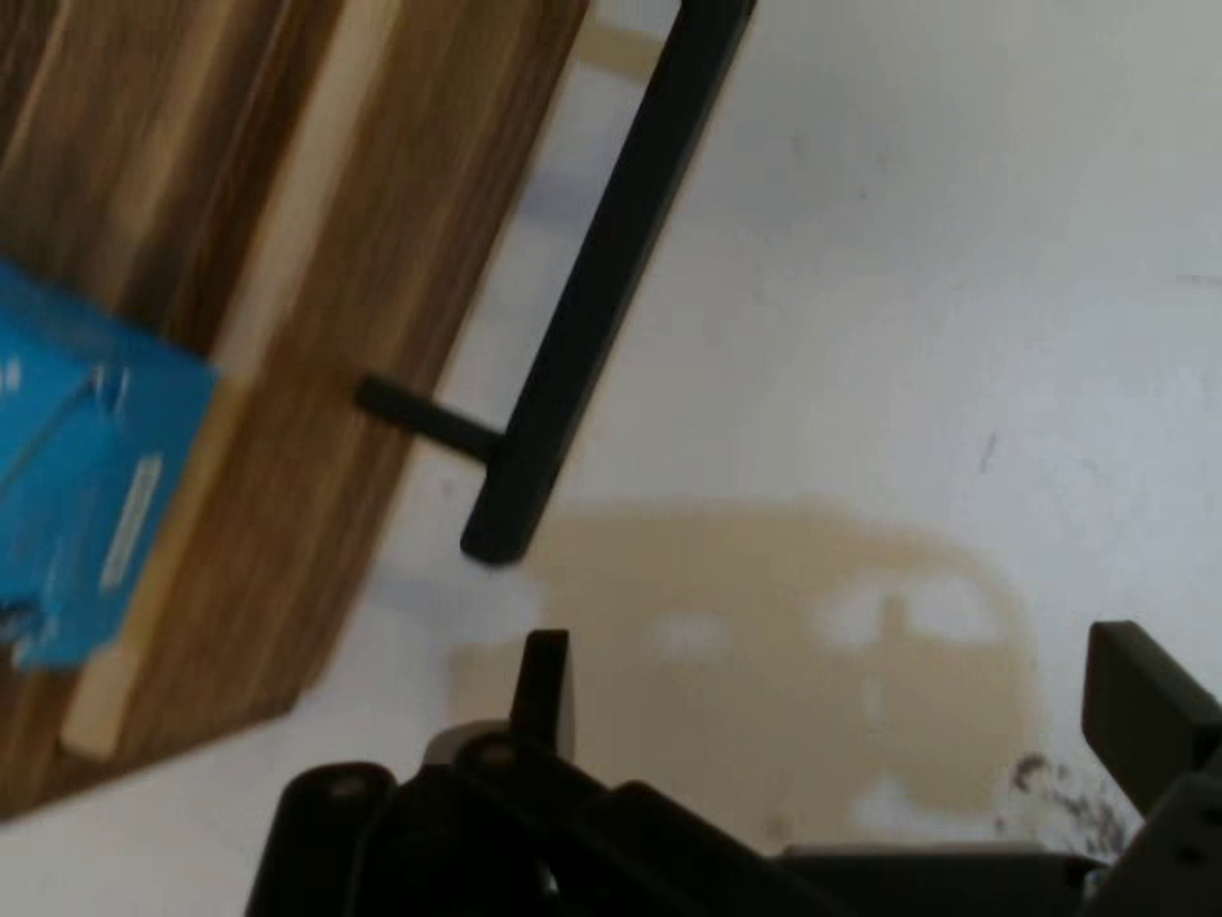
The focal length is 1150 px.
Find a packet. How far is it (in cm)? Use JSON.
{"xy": [77, 480], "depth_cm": 19.4}
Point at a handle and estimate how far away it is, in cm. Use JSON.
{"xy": [602, 268], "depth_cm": 28.0}
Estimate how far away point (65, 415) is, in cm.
18.9
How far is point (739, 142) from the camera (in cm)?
34.9
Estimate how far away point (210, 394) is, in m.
0.229
